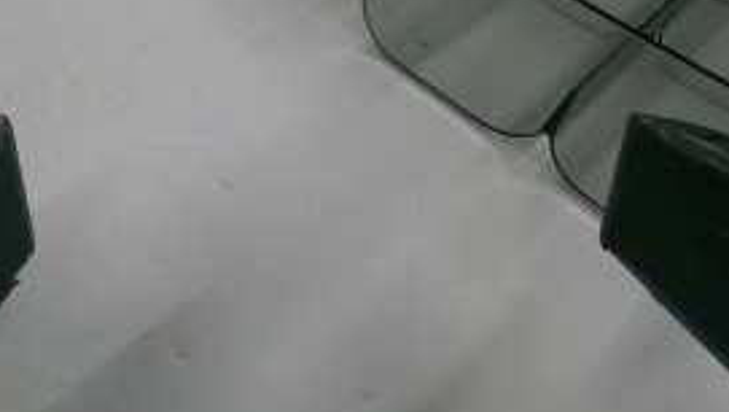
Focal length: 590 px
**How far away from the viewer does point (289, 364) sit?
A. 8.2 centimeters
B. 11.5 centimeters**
B.

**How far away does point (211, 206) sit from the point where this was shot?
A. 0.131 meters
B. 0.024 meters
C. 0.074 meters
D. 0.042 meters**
A.

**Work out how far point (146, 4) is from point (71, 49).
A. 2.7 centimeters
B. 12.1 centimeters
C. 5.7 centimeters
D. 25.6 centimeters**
A.

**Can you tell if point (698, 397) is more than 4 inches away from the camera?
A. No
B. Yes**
B.

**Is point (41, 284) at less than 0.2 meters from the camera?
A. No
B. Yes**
B.

